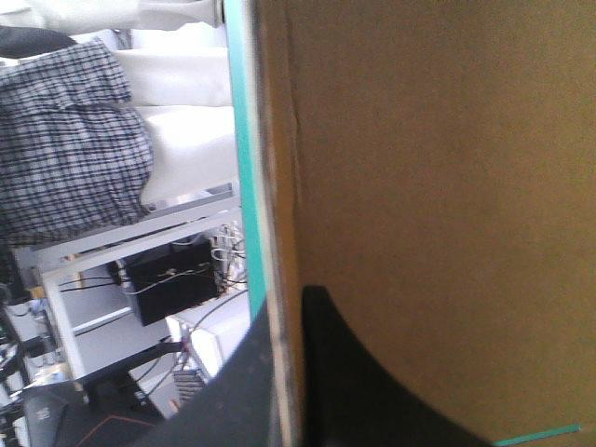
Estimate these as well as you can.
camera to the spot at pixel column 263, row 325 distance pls Close to 3.7 inches.
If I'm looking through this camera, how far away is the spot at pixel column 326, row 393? 2.8 inches, roughly.
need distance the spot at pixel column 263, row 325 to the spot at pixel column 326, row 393 Around 1.0 inches, point to point.
